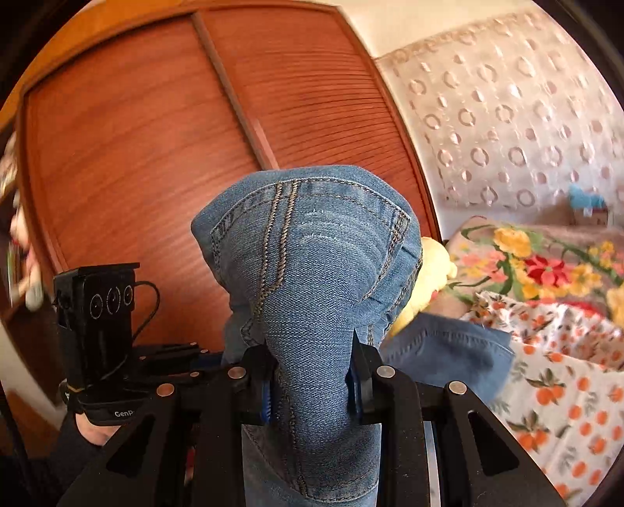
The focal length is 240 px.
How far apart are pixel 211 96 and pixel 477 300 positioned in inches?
36.98

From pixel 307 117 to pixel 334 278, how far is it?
727mm

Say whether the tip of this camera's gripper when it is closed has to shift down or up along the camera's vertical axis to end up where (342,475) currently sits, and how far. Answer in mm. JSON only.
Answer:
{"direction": "down", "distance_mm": 57}

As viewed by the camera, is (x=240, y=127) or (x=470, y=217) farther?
(x=470, y=217)

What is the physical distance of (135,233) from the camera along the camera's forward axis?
0.465 metres

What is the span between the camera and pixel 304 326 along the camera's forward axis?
89mm

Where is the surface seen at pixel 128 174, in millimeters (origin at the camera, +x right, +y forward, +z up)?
(-433, 434, 223)

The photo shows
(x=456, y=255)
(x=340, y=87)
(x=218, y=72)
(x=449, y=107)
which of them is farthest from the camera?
(x=449, y=107)

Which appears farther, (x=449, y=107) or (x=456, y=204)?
(x=456, y=204)

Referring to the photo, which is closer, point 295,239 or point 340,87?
point 295,239

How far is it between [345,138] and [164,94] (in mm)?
588

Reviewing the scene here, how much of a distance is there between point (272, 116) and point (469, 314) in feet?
2.540

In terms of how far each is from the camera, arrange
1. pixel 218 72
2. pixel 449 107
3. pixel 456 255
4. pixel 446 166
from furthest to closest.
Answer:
1. pixel 446 166
2. pixel 449 107
3. pixel 456 255
4. pixel 218 72

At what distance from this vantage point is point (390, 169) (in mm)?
865

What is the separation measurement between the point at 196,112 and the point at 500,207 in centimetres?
190.2

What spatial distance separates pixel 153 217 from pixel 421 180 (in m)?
1.035

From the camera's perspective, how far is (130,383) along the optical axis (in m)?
0.118

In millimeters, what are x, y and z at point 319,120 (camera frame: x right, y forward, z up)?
(29, 678, 467)

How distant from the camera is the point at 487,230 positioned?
912 millimetres

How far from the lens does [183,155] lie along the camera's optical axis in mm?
503

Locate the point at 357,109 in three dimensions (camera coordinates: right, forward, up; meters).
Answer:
(0.176, 0.757, 0.586)

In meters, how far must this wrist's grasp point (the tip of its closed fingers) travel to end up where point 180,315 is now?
0.526

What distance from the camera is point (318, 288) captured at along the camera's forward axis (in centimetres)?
9.2

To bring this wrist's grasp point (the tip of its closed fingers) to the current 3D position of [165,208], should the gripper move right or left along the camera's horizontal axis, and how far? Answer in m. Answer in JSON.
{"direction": "left", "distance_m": 0.344}

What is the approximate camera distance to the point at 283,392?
0.087 m

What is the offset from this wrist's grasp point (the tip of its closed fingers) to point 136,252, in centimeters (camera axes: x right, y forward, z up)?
(-40.8, 34.1, 7.2)

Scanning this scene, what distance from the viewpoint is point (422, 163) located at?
5.665ft
